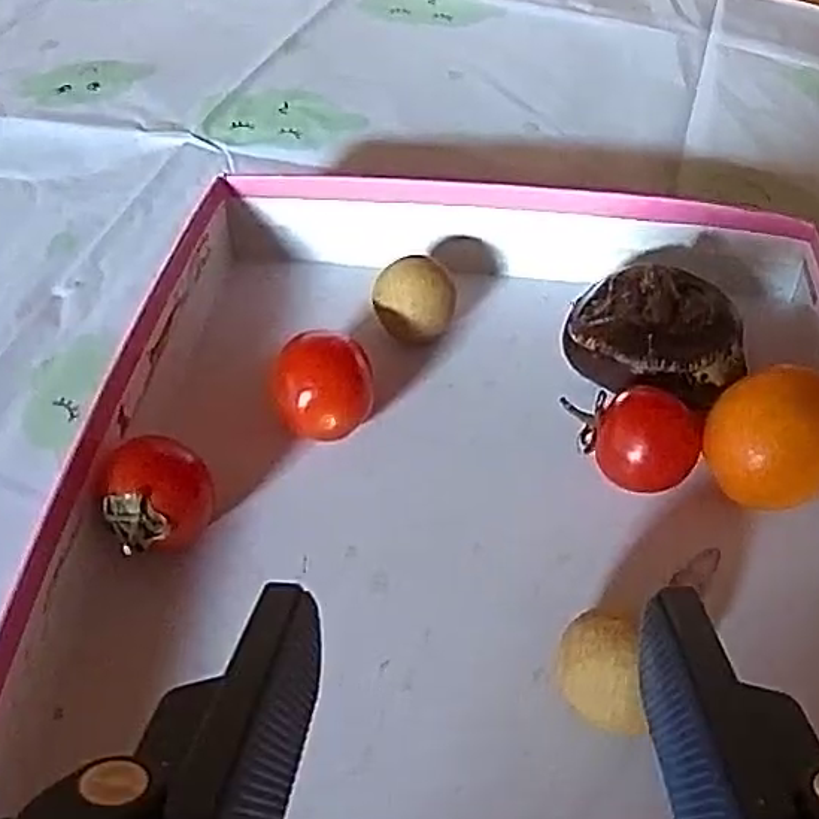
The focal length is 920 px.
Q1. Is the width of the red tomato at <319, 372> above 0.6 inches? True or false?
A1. True

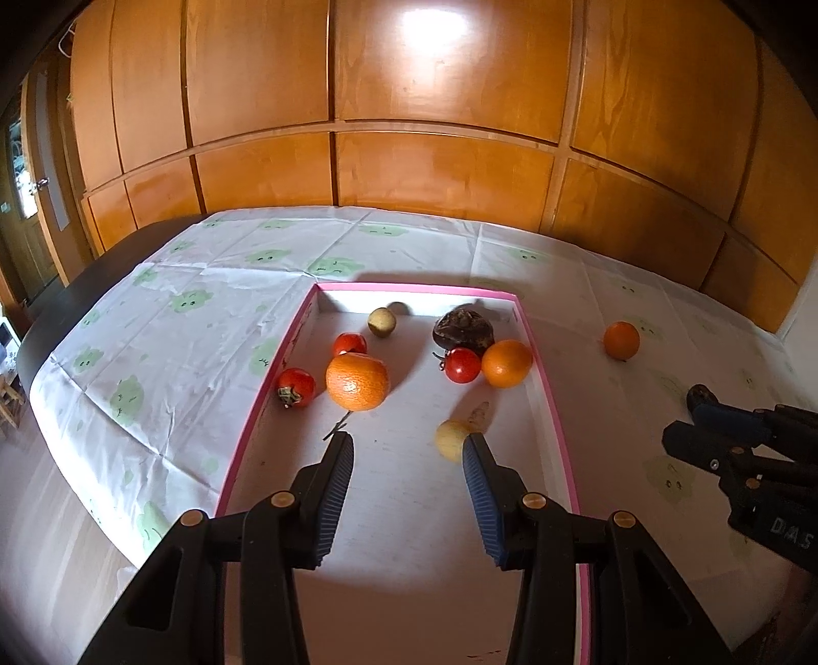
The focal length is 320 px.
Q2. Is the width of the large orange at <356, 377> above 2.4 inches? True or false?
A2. False

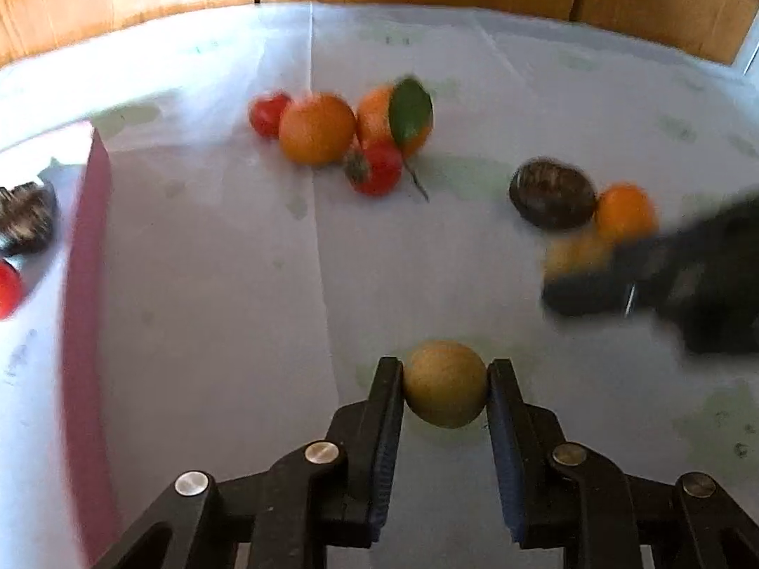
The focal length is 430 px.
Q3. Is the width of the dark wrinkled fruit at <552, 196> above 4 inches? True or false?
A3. False

